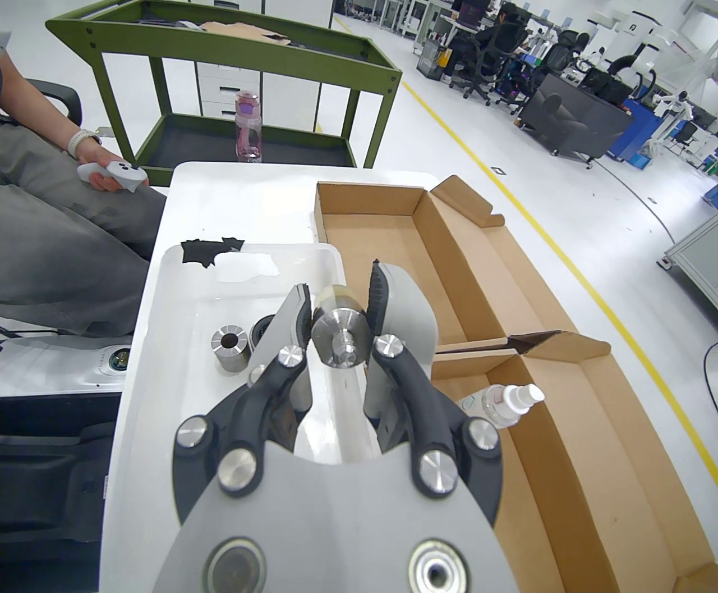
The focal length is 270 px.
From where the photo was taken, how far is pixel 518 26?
2.981 meters

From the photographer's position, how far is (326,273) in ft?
1.209

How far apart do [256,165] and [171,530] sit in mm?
601

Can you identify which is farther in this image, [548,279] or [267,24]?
[548,279]

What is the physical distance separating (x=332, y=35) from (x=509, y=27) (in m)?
3.898

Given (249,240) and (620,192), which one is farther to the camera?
(620,192)

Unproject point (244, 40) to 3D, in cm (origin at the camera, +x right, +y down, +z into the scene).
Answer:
(-21.0, -49.1, 50.7)

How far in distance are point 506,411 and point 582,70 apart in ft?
15.103

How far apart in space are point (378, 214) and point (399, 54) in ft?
17.571

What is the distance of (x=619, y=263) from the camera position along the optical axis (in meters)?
1.857

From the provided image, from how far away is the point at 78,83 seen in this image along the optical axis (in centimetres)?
183.4

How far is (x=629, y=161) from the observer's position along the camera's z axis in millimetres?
3803

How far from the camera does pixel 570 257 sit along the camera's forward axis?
67.65 inches

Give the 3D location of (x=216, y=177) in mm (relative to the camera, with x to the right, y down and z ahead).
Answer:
(-270, -219, 534)

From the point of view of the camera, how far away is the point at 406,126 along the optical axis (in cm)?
242.2

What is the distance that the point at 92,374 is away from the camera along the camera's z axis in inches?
19.08

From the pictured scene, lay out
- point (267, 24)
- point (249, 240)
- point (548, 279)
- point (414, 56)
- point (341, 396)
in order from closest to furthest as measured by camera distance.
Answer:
point (341, 396) → point (249, 240) → point (267, 24) → point (548, 279) → point (414, 56)
